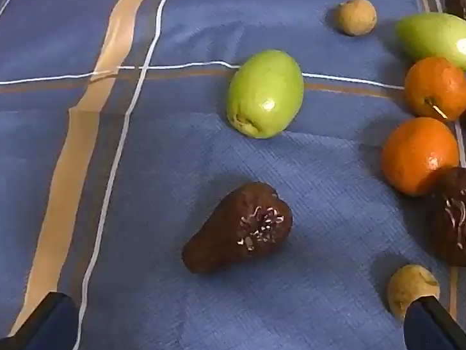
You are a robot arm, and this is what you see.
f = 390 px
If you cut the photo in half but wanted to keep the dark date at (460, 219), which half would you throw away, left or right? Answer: Left.
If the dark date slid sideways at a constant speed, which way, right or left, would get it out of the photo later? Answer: Left.
